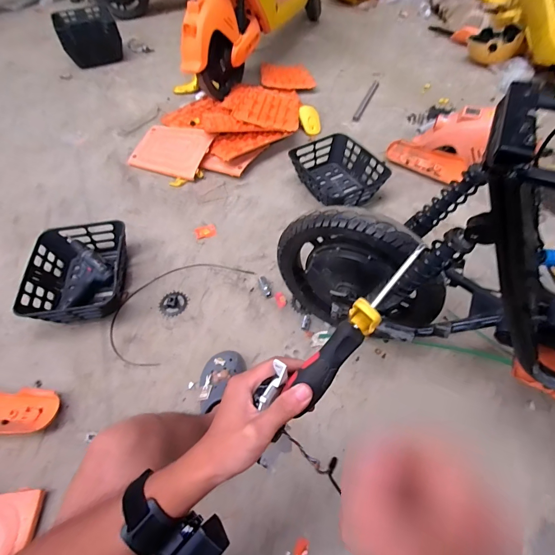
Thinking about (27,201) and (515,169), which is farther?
(27,201)

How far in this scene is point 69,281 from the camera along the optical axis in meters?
1.037

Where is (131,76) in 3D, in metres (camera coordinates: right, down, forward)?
(-0.780, -1.081, 1.761)

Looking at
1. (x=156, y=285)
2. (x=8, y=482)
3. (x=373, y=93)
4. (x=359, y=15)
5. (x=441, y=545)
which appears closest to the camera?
(x=441, y=545)

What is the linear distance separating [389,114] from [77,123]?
146.4cm

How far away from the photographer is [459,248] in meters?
0.459

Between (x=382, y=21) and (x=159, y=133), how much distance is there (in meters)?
1.728

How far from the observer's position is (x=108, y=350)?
901mm

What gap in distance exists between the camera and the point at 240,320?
0.947 meters

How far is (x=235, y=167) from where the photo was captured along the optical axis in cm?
128.0

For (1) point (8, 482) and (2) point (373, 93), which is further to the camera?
(2) point (373, 93)

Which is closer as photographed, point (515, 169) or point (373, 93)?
point (515, 169)

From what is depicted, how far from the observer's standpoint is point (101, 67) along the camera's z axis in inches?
70.94

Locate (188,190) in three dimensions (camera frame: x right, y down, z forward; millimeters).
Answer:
(-342, -333, 1260)

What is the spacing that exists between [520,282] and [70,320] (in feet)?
3.409

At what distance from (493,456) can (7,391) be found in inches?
45.50

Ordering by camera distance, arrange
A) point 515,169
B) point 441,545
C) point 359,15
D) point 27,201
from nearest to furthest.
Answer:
1. point 515,169
2. point 441,545
3. point 27,201
4. point 359,15

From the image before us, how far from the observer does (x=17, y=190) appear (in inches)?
50.49

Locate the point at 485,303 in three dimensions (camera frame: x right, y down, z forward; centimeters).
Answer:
(40.6, 5.1, 64.0)

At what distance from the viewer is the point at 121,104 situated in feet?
5.359

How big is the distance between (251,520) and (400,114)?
165.4 cm

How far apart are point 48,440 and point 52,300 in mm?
399

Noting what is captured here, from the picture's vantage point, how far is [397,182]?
4.227ft
